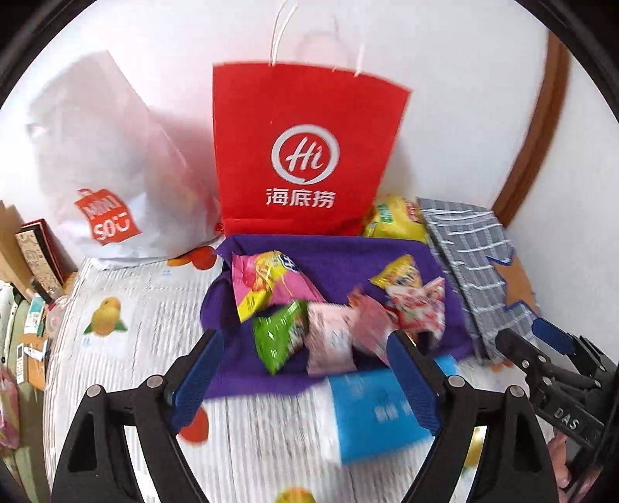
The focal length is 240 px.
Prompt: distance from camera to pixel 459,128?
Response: approx. 34.9cm

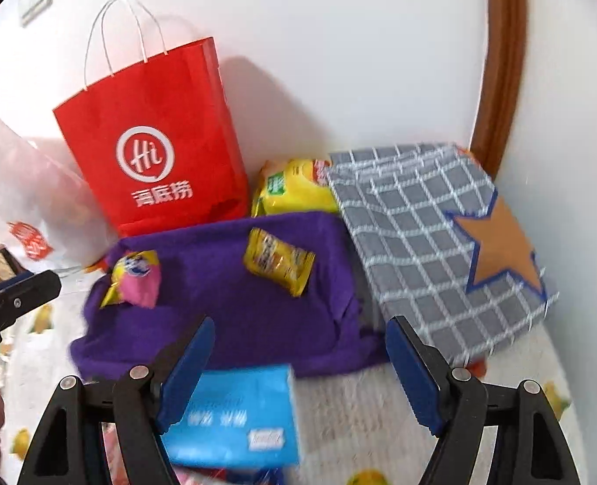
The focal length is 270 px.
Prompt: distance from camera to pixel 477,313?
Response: approx. 25.3cm

